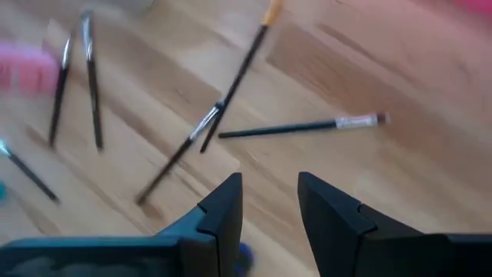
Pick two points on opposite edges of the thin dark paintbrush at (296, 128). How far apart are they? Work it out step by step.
Actual size ≈ 14.4 cm
Opposite edges: (220, 137), (389, 118)
Apparent size = √((389 - 220)² + (137 - 118)²) = 170 px
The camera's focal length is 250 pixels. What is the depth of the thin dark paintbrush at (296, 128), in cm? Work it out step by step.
Depth = focal length · actual size / apparent size = 250 · 14.4 / 170 = 21.2 cm
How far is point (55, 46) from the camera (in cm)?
28.8
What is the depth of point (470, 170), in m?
0.181
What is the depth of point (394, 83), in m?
0.189
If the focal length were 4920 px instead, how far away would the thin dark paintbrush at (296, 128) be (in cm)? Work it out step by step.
Depth = focal length · actual size / apparent size = 4920 · 14.4 / 170 = 416.8 cm
